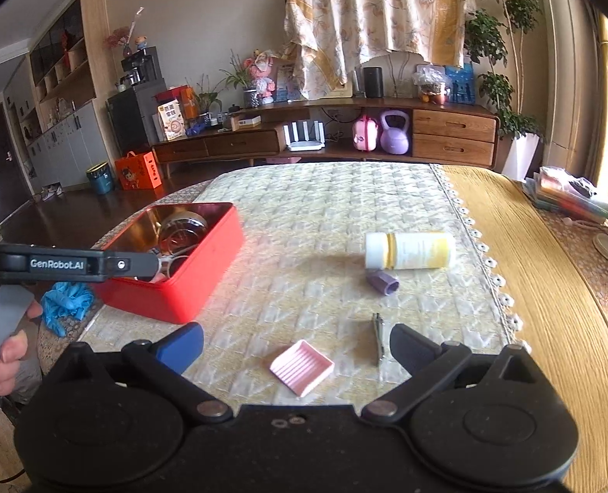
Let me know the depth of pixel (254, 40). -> 1.67 m.
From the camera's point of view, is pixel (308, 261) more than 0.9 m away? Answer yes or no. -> No.
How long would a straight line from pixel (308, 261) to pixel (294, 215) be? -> 0.13 m.
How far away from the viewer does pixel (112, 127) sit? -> 2.24 m.
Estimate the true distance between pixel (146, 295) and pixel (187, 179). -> 2.08 m.
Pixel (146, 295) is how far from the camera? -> 0.29 m.
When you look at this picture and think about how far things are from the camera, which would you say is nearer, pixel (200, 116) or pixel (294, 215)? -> Pixel (294, 215).
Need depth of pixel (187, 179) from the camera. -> 2.14 m.
